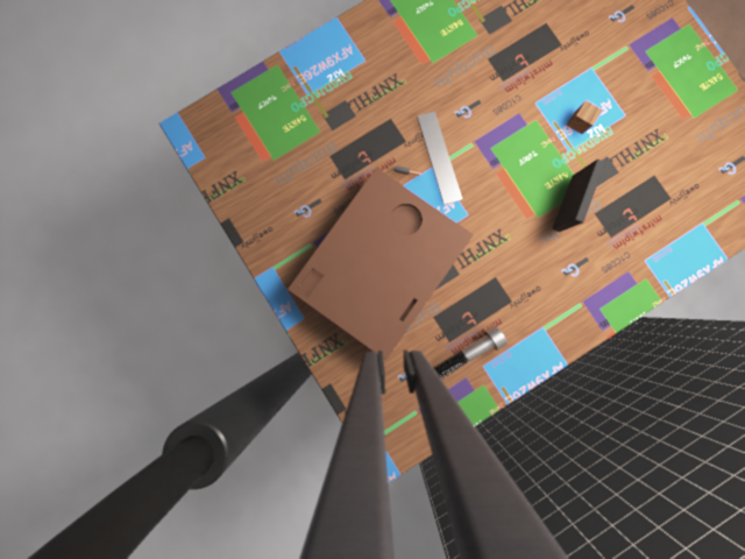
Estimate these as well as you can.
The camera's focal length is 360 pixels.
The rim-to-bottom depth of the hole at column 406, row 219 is 0.008 metres.
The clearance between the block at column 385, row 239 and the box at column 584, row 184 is 0.126 metres.
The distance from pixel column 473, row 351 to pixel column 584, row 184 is 0.265 metres.
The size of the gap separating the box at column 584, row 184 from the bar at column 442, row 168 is 0.138 metres.
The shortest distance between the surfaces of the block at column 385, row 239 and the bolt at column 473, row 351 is 0.056 metres.
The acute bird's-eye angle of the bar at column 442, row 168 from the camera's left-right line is 74 deg.
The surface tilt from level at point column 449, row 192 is 0 deg.
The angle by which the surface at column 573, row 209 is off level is 89 deg.
